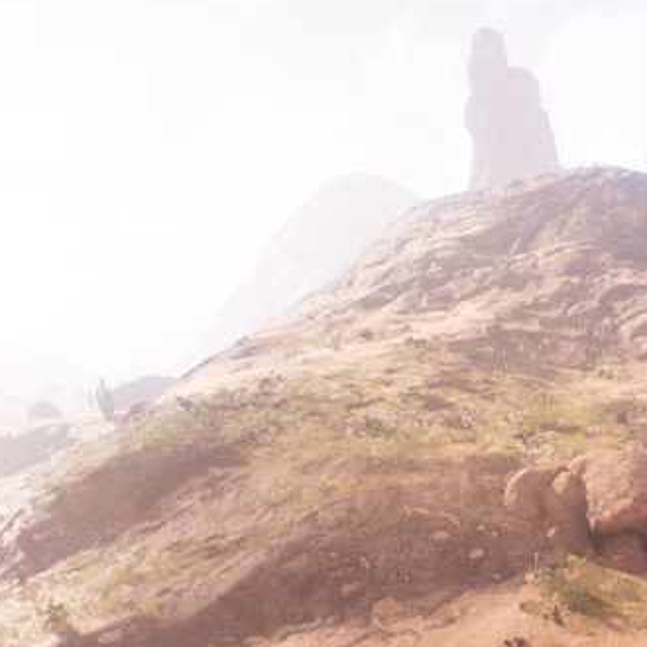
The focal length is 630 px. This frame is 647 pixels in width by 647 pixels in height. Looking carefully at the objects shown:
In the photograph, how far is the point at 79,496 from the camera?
856 inches

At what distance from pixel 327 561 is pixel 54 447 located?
181ft

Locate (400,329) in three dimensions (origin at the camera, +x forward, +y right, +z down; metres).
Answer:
(37.42, 4.78, 0.37)

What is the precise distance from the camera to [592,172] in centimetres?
5725

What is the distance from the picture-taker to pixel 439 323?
1488 inches

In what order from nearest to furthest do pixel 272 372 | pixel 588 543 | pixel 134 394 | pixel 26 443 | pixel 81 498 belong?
pixel 588 543 → pixel 81 498 → pixel 272 372 → pixel 26 443 → pixel 134 394

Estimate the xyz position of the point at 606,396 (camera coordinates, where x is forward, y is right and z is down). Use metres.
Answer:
(26.02, 12.35, 3.17)

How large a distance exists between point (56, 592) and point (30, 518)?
389 centimetres

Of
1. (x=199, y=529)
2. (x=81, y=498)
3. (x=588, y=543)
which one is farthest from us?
(x=81, y=498)

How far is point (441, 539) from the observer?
17562 mm

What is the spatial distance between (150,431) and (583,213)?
39.4 meters

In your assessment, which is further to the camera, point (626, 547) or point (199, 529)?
point (199, 529)

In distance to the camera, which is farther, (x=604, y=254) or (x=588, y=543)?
(x=604, y=254)

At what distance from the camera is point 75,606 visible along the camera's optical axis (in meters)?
17.4

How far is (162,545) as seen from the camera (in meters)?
19.3

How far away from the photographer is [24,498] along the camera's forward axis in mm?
22390

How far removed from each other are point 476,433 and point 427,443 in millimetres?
2327

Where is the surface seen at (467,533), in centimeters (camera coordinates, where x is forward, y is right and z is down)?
(1776, 420, 605)

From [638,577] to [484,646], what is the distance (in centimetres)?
506

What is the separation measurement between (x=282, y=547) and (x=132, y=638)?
4.15 m

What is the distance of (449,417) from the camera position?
2468cm

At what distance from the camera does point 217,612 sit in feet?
54.6

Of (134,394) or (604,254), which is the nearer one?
(604,254)
